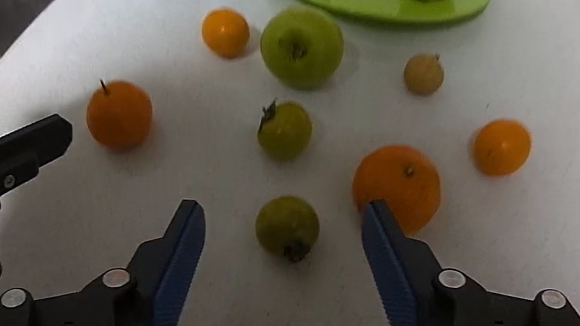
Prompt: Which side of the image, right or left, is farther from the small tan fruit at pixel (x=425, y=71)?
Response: left

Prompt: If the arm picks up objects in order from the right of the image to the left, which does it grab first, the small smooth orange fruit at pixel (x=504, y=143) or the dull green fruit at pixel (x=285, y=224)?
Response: the small smooth orange fruit

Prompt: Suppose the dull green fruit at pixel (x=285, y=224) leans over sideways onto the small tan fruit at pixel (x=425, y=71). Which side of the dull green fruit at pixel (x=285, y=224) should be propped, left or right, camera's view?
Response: right

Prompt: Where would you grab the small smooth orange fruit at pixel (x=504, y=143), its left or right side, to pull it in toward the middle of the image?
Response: left

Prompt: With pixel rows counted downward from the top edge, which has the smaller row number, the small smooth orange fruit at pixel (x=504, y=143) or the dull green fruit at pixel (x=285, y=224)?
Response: the small smooth orange fruit

